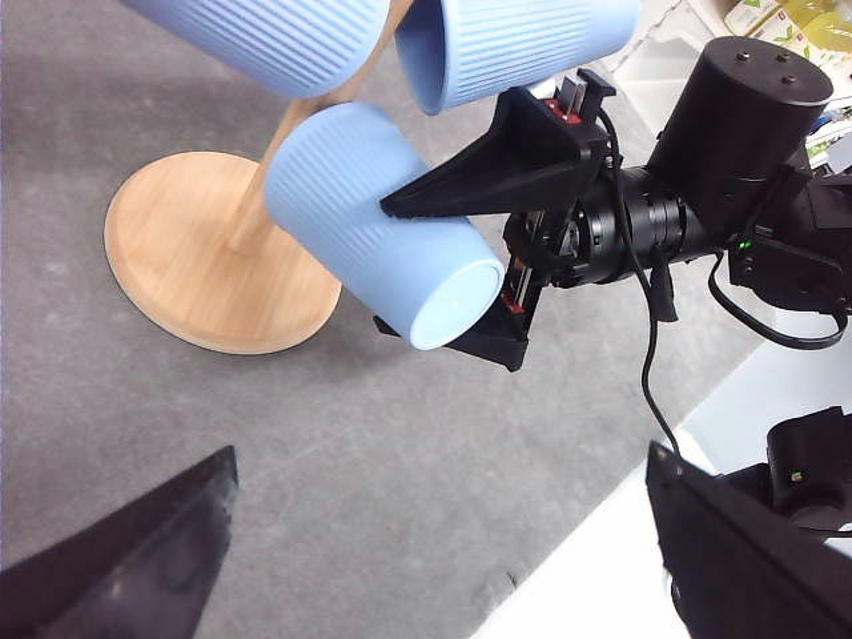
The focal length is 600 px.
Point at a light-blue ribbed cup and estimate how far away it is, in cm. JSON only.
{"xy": [427, 276], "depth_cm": 24.8}
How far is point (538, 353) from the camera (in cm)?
52.9
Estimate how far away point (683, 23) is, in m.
1.51
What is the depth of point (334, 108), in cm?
27.4
